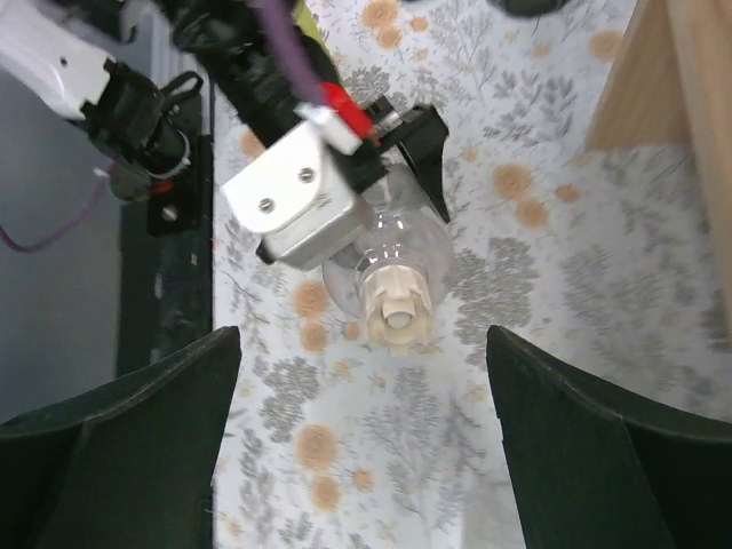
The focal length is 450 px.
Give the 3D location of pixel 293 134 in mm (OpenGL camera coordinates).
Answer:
(-29, 57, -176)

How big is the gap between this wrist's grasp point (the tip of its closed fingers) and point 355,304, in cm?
6.8

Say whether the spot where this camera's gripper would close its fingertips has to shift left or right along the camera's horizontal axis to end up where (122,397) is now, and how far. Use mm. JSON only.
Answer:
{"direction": "left", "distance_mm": 46}

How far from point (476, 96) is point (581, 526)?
18.87 inches

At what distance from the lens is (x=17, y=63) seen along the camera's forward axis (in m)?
0.38

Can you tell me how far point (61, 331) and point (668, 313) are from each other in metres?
0.66

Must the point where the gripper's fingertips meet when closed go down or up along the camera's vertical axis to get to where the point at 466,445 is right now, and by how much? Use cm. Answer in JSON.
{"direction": "down", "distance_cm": 12.9}

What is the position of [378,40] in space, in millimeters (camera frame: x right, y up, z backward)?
(14, 289, -539)

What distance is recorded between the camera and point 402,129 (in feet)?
0.71

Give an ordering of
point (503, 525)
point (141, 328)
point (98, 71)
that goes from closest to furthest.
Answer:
point (503, 525) < point (98, 71) < point (141, 328)

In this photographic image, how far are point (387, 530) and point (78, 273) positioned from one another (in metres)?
0.47

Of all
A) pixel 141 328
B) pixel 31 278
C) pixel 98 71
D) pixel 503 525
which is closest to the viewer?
pixel 503 525

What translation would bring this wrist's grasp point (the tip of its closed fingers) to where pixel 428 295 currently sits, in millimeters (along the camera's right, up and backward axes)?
(28, 12, -41)

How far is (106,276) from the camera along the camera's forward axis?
548 millimetres

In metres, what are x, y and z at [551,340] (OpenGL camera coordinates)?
(0.168, -0.055, -0.405)

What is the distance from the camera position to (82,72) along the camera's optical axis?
1.328 feet

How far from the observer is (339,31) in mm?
557

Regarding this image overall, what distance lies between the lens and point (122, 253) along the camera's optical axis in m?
0.55

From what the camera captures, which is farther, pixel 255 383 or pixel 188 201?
pixel 188 201

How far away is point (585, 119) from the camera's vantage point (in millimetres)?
452

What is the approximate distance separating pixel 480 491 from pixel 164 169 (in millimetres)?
485

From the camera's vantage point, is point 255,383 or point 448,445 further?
point 255,383

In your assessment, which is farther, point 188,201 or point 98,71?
point 188,201

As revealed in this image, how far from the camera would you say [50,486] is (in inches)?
2.39

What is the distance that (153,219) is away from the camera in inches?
21.51

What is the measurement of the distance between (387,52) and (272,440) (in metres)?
0.46

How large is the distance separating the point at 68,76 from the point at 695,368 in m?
0.60
